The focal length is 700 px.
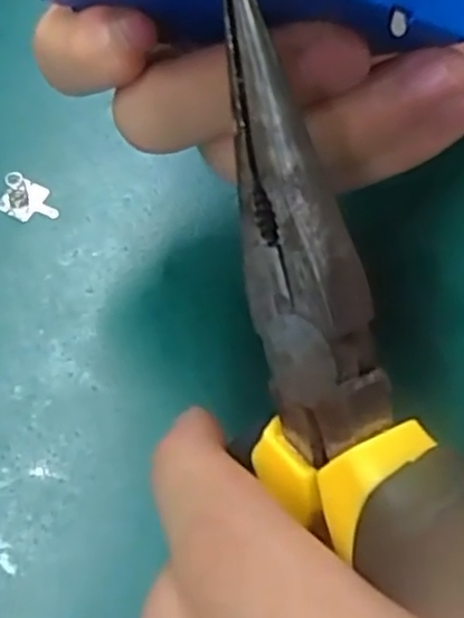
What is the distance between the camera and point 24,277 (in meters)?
0.208

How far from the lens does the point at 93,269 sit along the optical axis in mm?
213

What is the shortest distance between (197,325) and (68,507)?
0.061m

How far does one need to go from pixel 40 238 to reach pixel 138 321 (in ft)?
0.138

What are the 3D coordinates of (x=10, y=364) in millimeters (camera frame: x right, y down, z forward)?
(-62, 16, 196)

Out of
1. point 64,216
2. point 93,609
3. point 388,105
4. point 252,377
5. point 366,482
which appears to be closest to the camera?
point 366,482

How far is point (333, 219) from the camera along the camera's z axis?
0.105m

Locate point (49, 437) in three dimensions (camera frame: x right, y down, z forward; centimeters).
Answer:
(-4.9, 3.4, 18.9)

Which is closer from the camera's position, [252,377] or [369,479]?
[369,479]

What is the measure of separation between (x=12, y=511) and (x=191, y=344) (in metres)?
0.064

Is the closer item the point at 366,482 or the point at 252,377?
the point at 366,482

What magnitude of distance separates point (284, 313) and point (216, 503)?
0.101ft

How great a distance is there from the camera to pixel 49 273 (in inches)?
8.26

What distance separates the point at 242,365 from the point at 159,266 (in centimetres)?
4.1

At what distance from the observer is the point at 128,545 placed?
0.588 feet

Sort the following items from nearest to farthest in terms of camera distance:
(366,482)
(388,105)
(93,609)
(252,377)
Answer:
(366,482) < (388,105) < (93,609) < (252,377)

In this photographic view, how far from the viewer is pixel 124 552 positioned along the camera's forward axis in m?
0.178

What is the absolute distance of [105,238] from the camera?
21.9 cm

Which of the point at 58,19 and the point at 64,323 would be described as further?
the point at 64,323

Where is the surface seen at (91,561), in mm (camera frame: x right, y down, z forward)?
(-34, 61, 176)

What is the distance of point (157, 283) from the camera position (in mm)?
214

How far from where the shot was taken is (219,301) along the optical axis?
0.211m

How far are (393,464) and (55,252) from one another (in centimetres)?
13.8
